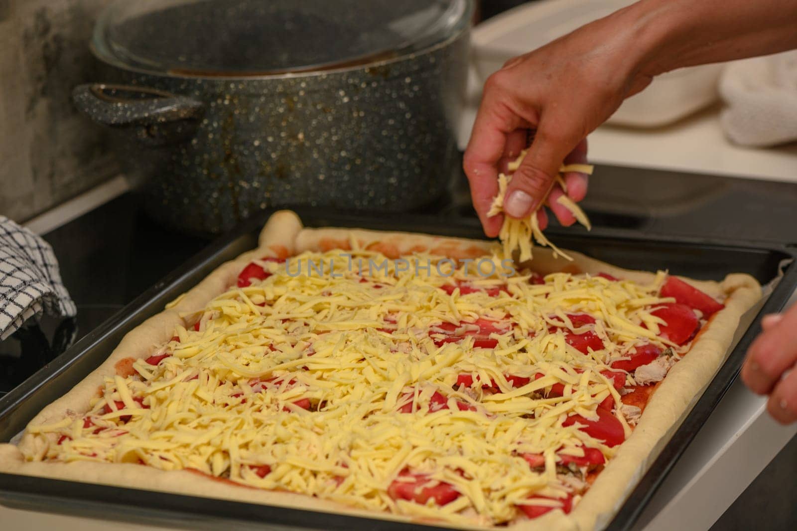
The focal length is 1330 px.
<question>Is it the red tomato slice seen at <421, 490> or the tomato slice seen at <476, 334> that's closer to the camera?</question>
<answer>the red tomato slice</answer>
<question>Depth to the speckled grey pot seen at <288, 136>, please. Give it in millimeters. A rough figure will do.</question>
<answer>1006 millimetres</answer>
